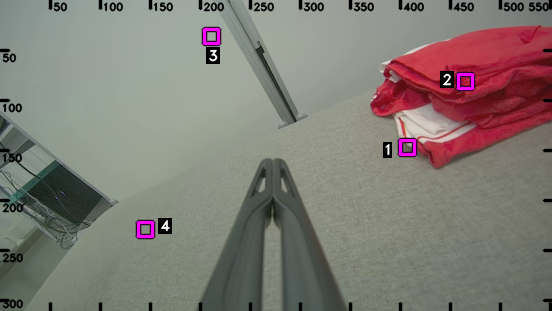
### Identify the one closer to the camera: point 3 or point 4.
point 4

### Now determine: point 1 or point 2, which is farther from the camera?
point 1

